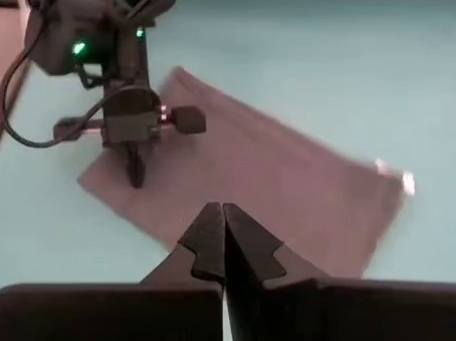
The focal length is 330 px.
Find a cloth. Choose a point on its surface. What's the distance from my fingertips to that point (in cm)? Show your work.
Where the fingertips would meet: pixel (216, 217), depth ≈ 10.9 cm
Cloth: pixel (318, 197), depth ≈ 44.8 cm
Forward = object depth − fingertip depth = 44.8 − 10.9 = 33.9 cm
Right of the fingertips ≈ 17.5 cm
Down from the fingertips ≈ 3.0 cm
Straight-line distance = √(forward² + right² + down²) = √(33.9² + 17.5² + 3.0²) = 38.3 cm
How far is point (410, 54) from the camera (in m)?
0.56
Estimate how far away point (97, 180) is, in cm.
48.5
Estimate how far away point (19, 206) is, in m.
0.48
